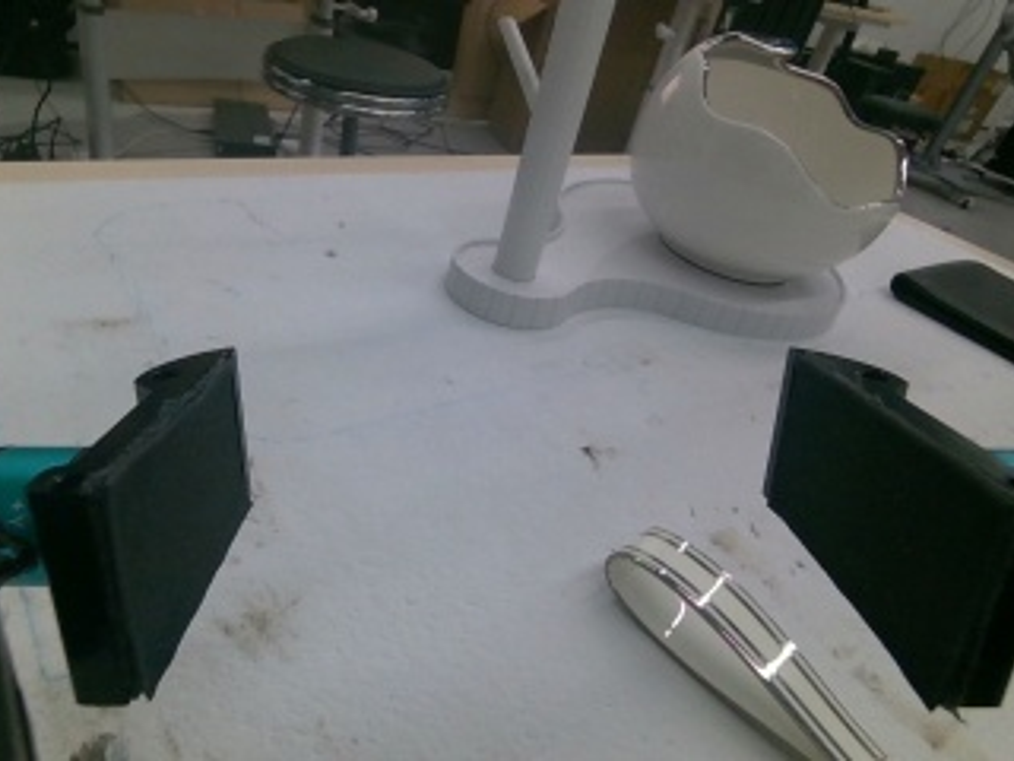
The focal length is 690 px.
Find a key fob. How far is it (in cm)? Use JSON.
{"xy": [727, 645], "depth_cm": 16.5}
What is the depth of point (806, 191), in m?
0.302
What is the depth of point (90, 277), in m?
0.269
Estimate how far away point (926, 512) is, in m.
0.074
